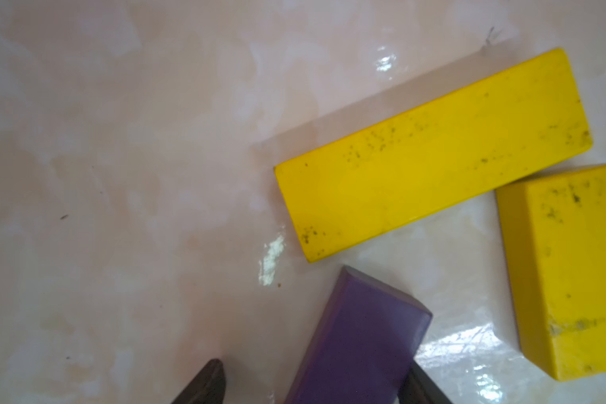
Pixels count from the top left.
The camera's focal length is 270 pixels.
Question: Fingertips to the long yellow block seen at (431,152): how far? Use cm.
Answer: 7.9

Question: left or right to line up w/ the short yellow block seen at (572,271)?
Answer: right

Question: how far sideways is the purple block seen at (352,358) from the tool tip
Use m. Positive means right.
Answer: 0.011

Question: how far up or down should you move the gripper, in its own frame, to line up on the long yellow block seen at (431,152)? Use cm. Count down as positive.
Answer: -7.0

